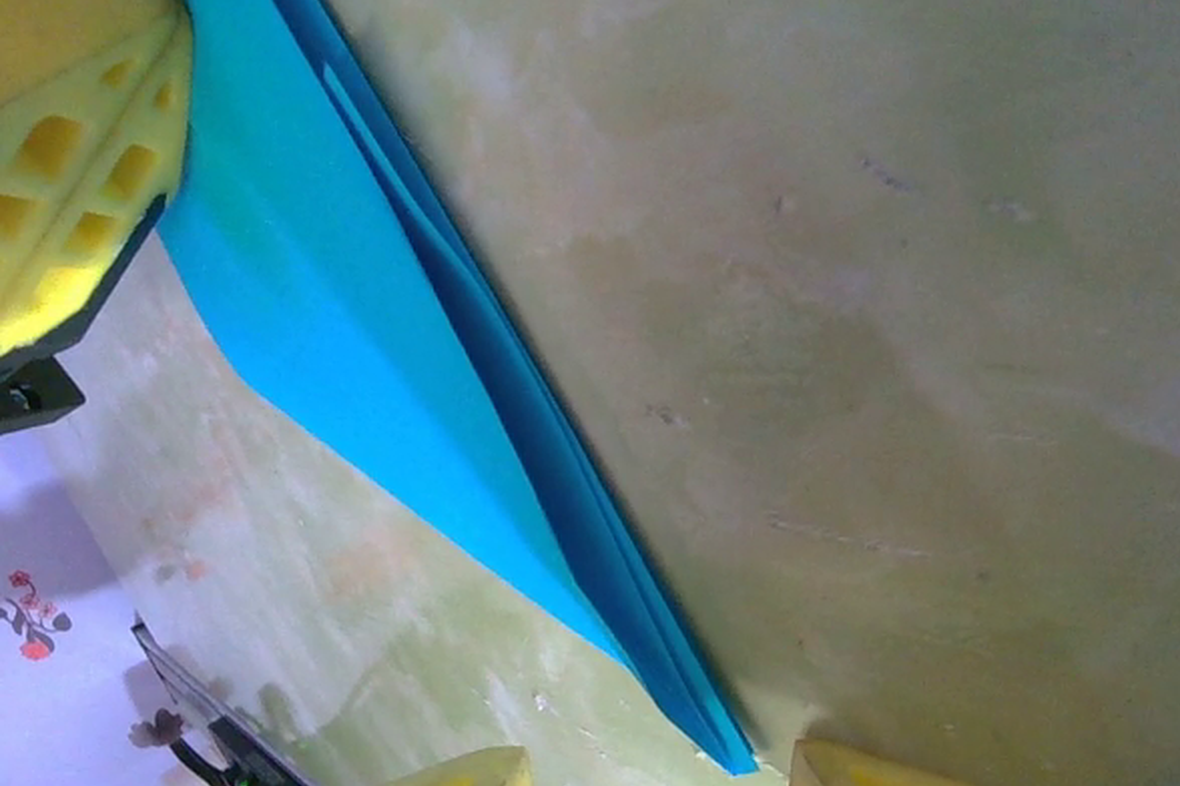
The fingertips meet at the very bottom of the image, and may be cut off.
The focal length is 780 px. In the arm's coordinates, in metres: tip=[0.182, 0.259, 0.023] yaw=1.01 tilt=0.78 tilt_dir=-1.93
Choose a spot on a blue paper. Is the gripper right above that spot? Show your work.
Blue paper: at (332, 277)
Spot straight below the gripper: (711, 734)
Gap right in the image ≈ -0.070 m
Gap up in the image ≈ 0.044 m
Image right, in the arm's axes = (cos(yaw), sin(yaw)) = (cos(1.01), sin(1.01)) = (0.532, 0.847)
Image up, in the arm's axes = (-sin(yaw), cos(yaw)) = (-0.847, 0.532)
Move = gap right × image right + gap up × image up = -0.070 × (0.532, 0.847) + 0.044 × (-0.847, 0.532) = (-0.075, -0.036) m
Target = tip + move = (0.182, 0.259) + (-0.075, -0.036) = (0.107, 0.223) m
Length of the move = √((-0.075)² + (-0.036)²) = 0.083 m
Lined up (within 0.02 m)? 0.083 ≥ 0.02, so no
